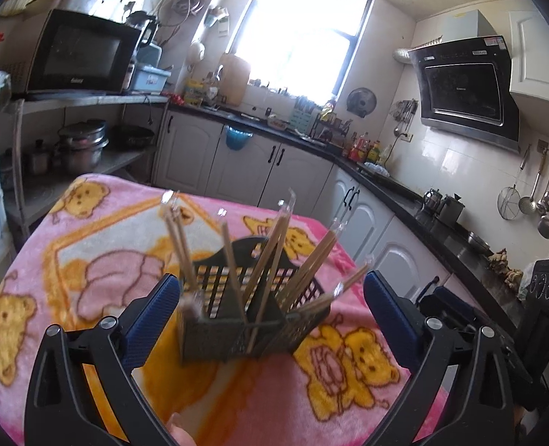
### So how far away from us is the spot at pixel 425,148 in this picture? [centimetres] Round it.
136 cm.

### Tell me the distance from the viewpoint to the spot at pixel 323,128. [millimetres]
The depth is 1872 mm.

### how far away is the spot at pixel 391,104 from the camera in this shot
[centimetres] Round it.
Maybe 183 cm.

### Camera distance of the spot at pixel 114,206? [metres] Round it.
The camera is 0.44 m from the spot at pixel 114,206.

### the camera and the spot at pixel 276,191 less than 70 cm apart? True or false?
false

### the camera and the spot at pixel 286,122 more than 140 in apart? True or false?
false

